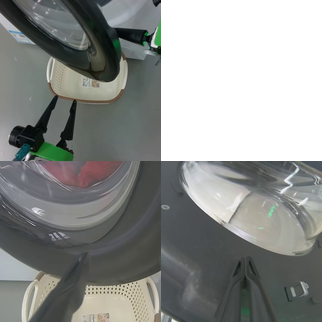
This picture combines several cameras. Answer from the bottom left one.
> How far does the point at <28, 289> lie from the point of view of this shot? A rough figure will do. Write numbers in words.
Forty-three centimetres.
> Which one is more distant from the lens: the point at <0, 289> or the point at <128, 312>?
The point at <0, 289>.
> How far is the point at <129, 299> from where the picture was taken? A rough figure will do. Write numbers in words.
Fifty-two centimetres.
